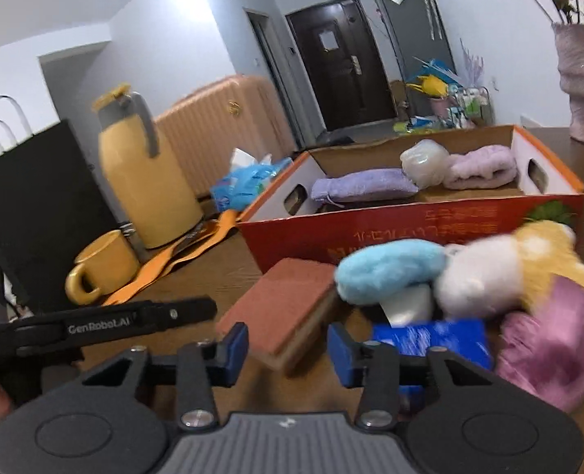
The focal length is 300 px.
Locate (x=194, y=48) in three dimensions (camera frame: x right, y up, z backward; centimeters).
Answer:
(-93.4, 184.8, -242.7)

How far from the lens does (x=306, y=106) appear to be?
4.147m

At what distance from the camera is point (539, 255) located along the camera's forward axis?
5.78 inches

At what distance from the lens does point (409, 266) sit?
0.596 ft

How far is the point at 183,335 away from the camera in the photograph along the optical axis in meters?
0.282

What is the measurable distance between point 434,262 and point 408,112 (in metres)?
3.306

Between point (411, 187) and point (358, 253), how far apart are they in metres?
0.186

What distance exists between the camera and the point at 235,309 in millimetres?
244

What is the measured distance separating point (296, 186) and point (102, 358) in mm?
332

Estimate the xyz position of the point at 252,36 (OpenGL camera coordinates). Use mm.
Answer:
(-441, 2279, -2884)

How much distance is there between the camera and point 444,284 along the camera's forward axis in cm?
18.2

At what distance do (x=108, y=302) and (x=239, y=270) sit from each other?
0.759ft

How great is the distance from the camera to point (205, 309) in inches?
7.46

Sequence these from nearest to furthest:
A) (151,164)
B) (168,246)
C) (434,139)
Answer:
(434,139) → (151,164) → (168,246)

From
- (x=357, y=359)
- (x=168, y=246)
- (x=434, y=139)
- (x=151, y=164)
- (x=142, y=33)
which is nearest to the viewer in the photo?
(x=357, y=359)

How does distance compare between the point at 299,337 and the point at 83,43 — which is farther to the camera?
the point at 83,43

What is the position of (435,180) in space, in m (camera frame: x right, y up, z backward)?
(0.177, 0.072, -0.342)

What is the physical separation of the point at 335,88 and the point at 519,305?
4.787m

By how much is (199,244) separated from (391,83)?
4383 mm

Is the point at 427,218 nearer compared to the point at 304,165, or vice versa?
the point at 427,218

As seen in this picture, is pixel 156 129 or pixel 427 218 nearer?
pixel 427 218

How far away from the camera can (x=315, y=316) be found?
22.0 centimetres

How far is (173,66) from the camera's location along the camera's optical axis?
8.434 feet
